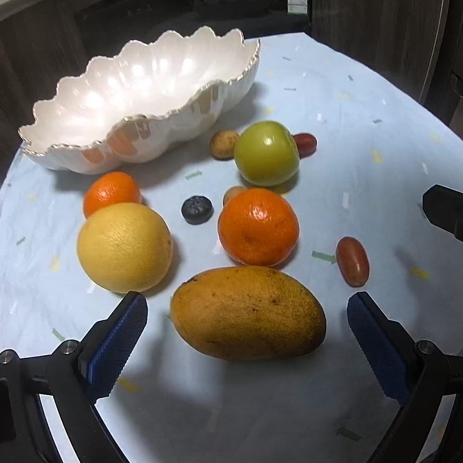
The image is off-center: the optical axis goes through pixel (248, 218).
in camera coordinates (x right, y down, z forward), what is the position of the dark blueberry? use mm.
(-33, -9, 172)
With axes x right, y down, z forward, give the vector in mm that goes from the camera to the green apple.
(12, -45, 161)
